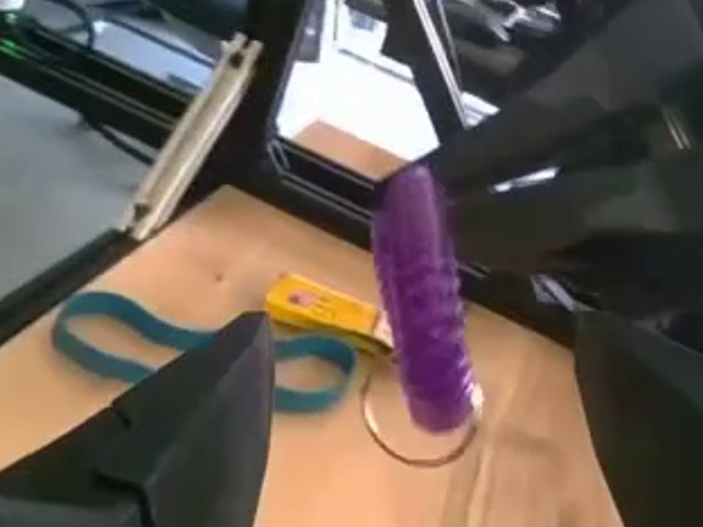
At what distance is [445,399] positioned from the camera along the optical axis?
125 mm

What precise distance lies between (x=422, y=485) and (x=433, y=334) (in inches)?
10.15

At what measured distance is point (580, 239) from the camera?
0.149 metres

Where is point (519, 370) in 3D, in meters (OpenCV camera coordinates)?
(0.108, 0.068, 0.470)

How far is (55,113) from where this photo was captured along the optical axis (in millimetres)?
2220

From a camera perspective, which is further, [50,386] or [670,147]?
[50,386]

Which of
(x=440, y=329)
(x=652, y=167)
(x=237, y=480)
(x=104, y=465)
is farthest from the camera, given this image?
(x=652, y=167)

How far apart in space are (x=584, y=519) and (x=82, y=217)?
5.488 feet

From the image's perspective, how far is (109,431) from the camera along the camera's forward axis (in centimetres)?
6.9

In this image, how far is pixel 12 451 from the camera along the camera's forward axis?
301 mm

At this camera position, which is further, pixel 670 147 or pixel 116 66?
pixel 116 66

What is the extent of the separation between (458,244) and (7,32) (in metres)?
0.537

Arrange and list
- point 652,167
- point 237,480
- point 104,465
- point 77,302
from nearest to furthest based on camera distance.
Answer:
point 104,465, point 237,480, point 652,167, point 77,302

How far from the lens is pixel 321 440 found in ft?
1.192

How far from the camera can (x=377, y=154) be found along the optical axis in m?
0.657

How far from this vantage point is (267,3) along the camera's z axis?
464 mm

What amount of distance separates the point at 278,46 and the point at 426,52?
0.099 meters

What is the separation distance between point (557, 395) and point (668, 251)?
324 millimetres

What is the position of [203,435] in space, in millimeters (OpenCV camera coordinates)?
(-14, 17, 73)

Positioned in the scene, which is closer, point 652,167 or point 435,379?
point 435,379

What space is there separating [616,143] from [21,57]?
20.44 inches

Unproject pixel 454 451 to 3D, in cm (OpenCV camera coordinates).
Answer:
(5.4, 9.8, 38.9)

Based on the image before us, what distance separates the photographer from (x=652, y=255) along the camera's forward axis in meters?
0.157
